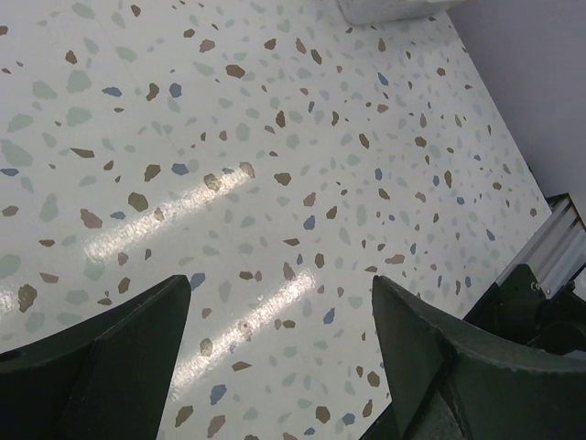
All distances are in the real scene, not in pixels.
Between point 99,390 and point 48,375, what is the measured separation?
1.9cm

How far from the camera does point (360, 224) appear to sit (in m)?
0.42

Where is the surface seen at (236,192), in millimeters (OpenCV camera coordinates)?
(-63, -31, 362)

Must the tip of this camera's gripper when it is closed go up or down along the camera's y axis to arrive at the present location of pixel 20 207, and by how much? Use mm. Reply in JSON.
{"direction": "up", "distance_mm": 37}

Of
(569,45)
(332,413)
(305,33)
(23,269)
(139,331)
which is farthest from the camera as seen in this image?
(569,45)

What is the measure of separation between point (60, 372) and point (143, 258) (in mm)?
263

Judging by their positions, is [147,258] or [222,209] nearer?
[147,258]

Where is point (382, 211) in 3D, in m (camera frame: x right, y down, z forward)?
(0.103, -0.014, 0.442)

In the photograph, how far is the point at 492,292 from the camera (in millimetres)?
500

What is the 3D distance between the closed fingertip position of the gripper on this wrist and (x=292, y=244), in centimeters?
23.2

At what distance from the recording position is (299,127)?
41.0 centimetres

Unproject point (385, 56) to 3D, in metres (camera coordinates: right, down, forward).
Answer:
(0.121, -0.232, 0.495)

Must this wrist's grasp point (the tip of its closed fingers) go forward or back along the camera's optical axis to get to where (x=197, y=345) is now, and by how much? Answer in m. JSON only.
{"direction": "forward", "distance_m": 0.172}

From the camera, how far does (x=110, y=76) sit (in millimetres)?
327

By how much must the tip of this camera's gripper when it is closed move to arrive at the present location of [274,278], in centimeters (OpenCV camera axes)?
(-1.7, 3.2, 21.6)

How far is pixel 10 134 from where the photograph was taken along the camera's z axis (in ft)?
0.94

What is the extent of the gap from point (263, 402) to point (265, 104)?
30.8cm

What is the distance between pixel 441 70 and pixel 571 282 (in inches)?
13.68

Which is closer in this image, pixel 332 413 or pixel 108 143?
pixel 108 143

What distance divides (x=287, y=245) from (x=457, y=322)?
288mm

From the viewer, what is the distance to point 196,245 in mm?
335

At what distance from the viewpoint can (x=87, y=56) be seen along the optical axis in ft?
1.05

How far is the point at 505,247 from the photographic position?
536 mm

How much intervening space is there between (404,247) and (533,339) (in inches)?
7.39

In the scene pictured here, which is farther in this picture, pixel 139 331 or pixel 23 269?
pixel 23 269

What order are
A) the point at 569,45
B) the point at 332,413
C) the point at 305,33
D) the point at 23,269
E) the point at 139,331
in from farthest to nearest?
the point at 569,45
the point at 305,33
the point at 332,413
the point at 23,269
the point at 139,331

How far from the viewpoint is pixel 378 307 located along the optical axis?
137 mm
